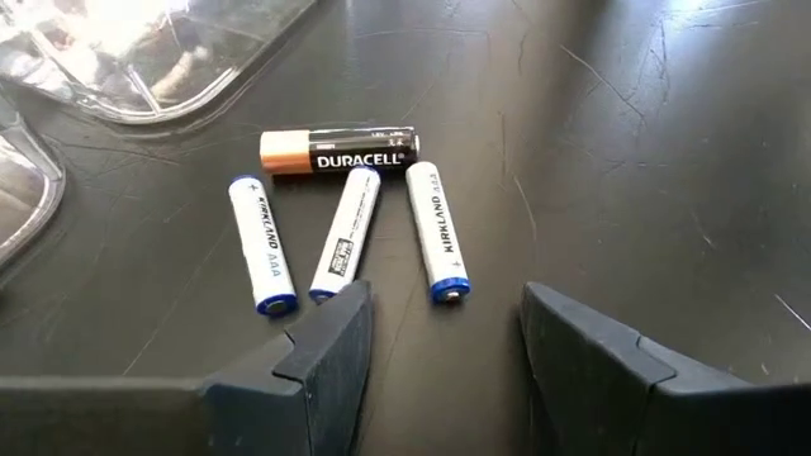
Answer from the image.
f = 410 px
If the gripper's shell got scuffed by the dark copper-tipped battery located at (297,151), which side, right or left in the camera's view, would the scuff least likely be on?
Right.
Using screen coordinates where y increases downward, is the dy needed to move a cursor from the dark copper-tipped battery located at (297,151) to the white Kirkland battery located at (336,270) negative or positive?
Positive.
